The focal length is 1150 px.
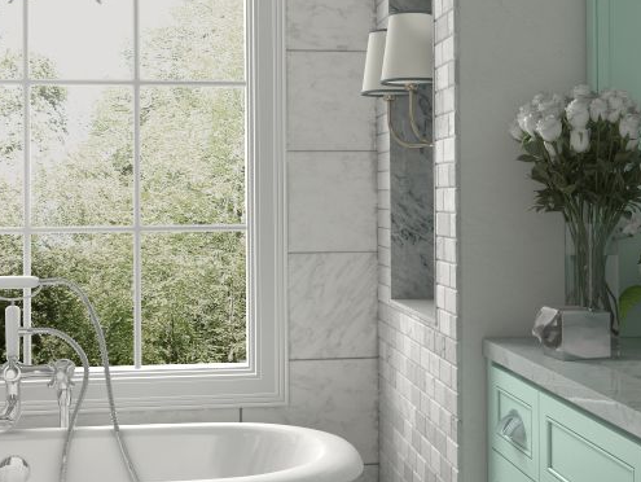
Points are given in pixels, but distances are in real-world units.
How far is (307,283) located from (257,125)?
0.60 meters

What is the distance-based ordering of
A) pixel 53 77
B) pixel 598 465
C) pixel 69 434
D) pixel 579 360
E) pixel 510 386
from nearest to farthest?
pixel 598 465 < pixel 579 360 < pixel 510 386 < pixel 69 434 < pixel 53 77

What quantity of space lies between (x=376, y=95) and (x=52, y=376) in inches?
56.4

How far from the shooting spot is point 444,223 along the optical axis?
3102 millimetres

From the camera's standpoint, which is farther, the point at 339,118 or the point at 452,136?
the point at 339,118

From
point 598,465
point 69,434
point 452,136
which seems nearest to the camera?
point 598,465

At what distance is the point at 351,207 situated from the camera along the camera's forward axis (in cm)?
417

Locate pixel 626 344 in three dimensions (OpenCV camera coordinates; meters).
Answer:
(0.76, 0.26, 2.86)

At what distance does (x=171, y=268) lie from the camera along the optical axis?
9164 mm

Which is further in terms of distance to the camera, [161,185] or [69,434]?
[161,185]

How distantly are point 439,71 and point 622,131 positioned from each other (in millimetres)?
662

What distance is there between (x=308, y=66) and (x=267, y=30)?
0.20m

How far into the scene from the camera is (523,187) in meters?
3.00

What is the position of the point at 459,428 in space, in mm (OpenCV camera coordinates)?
(361, 486, 3002)

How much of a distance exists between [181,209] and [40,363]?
1.62m

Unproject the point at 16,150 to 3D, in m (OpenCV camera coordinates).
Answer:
(-2.37, -0.70, 8.99)

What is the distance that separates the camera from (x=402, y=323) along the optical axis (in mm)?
3737

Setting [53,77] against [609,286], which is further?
[53,77]

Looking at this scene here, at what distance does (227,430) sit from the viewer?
12.6 ft

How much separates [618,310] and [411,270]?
122 centimetres

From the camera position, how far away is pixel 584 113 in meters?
2.64

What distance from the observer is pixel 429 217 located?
3917 millimetres

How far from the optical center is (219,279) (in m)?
9.22
